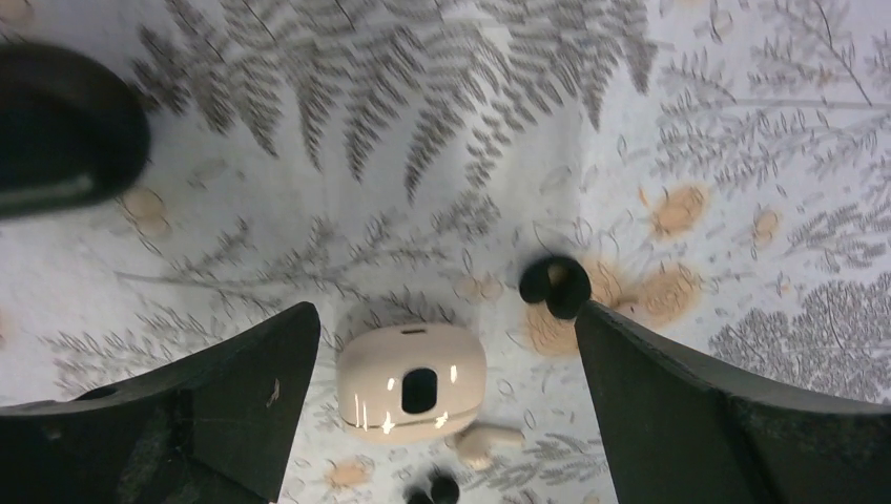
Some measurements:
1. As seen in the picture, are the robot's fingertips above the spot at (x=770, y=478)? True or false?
true
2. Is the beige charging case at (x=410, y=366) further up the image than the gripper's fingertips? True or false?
false
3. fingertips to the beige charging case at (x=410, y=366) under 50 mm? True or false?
true
